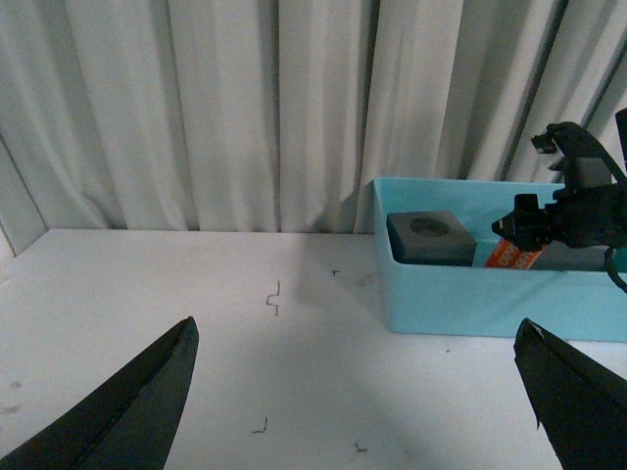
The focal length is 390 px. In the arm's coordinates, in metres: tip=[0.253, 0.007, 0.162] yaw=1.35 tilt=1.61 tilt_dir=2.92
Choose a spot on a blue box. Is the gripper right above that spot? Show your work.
Blue box: at (477, 301)
Going straight down, the gripper lands: below the picture
Error right in the picture ≈ 0.178 m
Error up in the picture ≈ 0.261 m
Picture right, in the arm's axes = (cos(yaw), sin(yaw)) = (cos(1.35), sin(1.35)) = (0.219, 0.976)
Picture up, in the arm's axes = (-sin(yaw), cos(yaw)) = (-0.976, 0.219)
Move = error right · picture right + error up · picture up = 0.178 · (0.219, 0.976) + 0.261 · (-0.976, 0.219) = (-0.216, 0.231) m
Target = tip + move = (0.253, 0.007) + (-0.216, 0.231) = (0.037, 0.238) m
Distance to move = √((-0.216)² + 0.231²) = 0.316 m
Lined up (within 0.02 m)? 0.316 ≥ 0.02, so no
